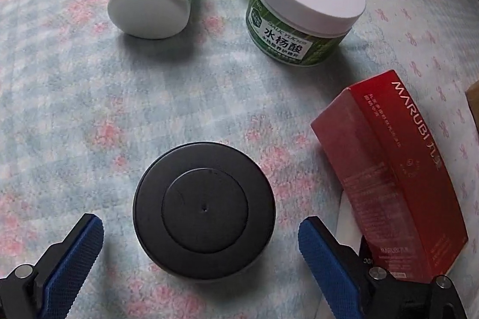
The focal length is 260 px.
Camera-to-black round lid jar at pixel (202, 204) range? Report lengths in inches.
3.5
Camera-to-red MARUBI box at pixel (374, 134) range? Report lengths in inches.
3.6
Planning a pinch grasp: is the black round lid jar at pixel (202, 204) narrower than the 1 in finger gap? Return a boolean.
False
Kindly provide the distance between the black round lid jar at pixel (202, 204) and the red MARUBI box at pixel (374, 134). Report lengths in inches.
2.9
